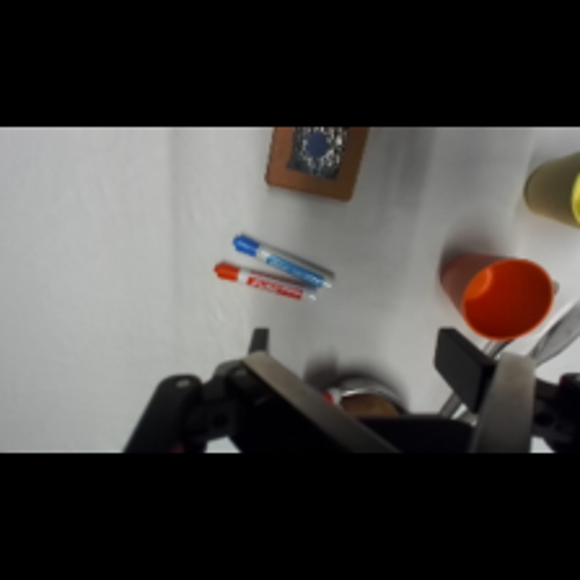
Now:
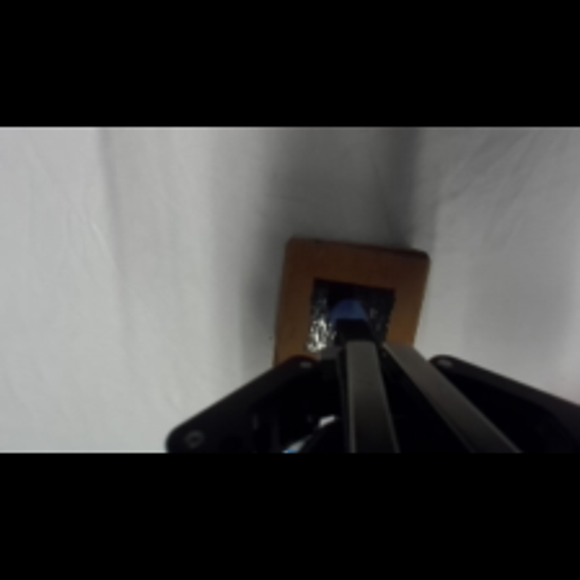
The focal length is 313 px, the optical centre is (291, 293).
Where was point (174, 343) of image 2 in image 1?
[198, 173]
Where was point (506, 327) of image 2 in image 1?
[428, 179]
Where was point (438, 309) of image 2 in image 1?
[383, 161]
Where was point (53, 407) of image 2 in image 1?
[109, 217]
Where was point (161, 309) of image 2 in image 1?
[191, 146]
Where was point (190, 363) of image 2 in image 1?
[208, 190]
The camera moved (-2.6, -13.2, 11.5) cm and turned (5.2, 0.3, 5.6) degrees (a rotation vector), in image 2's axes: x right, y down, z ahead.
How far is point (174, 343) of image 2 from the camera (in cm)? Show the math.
Match in image 1: (198, 173)
Lens distortion: small
Corrected for the turn = (198, 173) rotated by (-5.2, -0.3, -5.6) degrees = (189, 214)
Shift in y = 214 - 343 = -129 px
Pixels from centre = 214 - 293 = -79 px
Depth = (focal length × move down - pixels from centre × move ahead) / shift = (313 × (-13.2) - (-79) × 11.5) / (-129) = (-4131.6 - (-908.5)) / (-129) = -3223.1 / (-129) = 25.0 cm
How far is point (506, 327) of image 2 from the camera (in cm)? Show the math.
Match in image 1: (428, 179)
Lens distortion: small
Corrected for the turn = (428, 179) rotated by (-5.2, -0.3, -5.6) degrees = (412, 198)
Shift in y = 198 - 327 = -129 px
Pixels from centre = 198 - 293 = -95 px
Depth = (focal length × move down - pixels from centre × move ahead) / shift = (313 × (-13.2) - (-95) × 11.5) / (-129) = (-4131.6 - (-1092.5)) / (-129) = -3039.1 / (-129) = 23.6 cm
